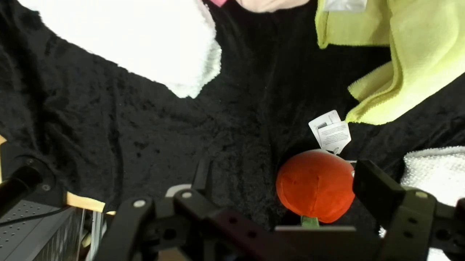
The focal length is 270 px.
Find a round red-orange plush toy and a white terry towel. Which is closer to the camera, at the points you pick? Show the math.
Round red-orange plush toy: at (315, 178), depth ≈ 25.7 cm
White terry towel: at (152, 35), depth ≈ 19.7 cm
Comparison: 19.7 < 25.7
Closer: white terry towel
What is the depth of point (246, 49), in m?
0.268
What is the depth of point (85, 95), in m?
0.291
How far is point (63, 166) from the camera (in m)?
0.319
